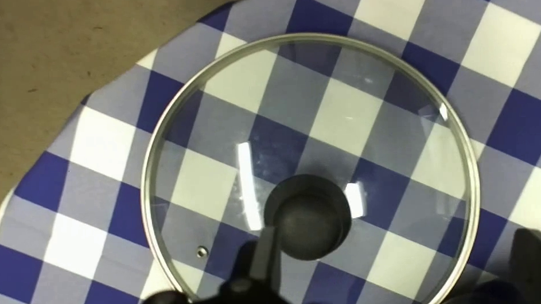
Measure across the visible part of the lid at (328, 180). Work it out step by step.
Physical span ~ 24.9 cm
Edges: (151, 141), (477, 213)
Apparent span = sqrt((477 - 151)**2 + (213 - 141)**2) = 334 px
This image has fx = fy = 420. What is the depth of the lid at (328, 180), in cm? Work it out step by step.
Depth = focal length * physical span / apparent span = 420 * 24.9 / 334 = 31.3 cm
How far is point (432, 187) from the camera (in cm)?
31.6
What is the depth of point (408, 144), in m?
0.310
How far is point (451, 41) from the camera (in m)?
0.295
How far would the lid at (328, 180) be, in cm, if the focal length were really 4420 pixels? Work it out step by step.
Depth = focal length * physical span / apparent span = 4420 * 24.9 / 334 = 329.5 cm
